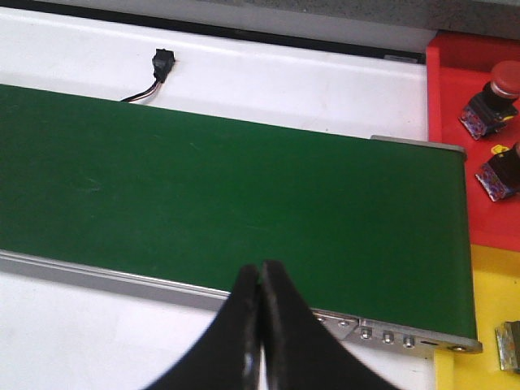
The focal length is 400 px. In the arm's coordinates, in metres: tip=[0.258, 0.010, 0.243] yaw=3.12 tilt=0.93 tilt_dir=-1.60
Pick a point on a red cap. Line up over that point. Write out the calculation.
Red cap: pixel (505, 77)
Going straight down, the gripper lands at: (265, 375)
Offset right in the image ≈ 0.218 m
Offset up in the image ≈ 0.237 m
Image right, in the arm's axes = (cos(yaw), sin(yaw)) = (cos(3.12), sin(3.12)) = (-1.000, 0.022)
Image up, in the arm's axes = (-sin(yaw), cos(yaw)) = (-0.022, -1.000)
Move = offset right × image right + offset up × image up = 0.218 × (-1.000, 0.022) + 0.237 × (-0.022, -1.000) = (-0.223, -0.232) m
Target = tip + move = (0.258, 0.010) + (-0.223, -0.232) = (0.035, -0.222) m
Distance to move = √((-0.223)² + (-0.232)²) = 0.322 m
Already lined up (within 0.02 m)? 0.322 ≥ 0.02, so no
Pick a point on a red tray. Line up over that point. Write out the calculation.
Red tray: pixel (456, 106)
Going straight down, the gripper lands at: (265, 375)
Offset right in the image ≈ 0.213 m
Offset up in the image ≈ 0.273 m
Image right, in the arm's axes = (cos(yaw), sin(yaw)) = (cos(3.12), sin(3.12)) = (-1.000, 0.022)
Image up, in the arm's axes = (-sin(yaw), cos(yaw)) = (-0.022, -1.000)
Move = offset right × image right + offset up × image up = 0.213 × (-1.000, 0.022) + 0.273 × (-0.022, -1.000) = (-0.219, -0.268) m
Target = tip + move = (0.258, 0.010) + (-0.219, -0.268) = (0.039, -0.258) m
Distance to move = √((-0.219)² + (-0.268)²) = 0.346 m
Already lined up (within 0.02 m)? 0.346 ≥ 0.02, so no
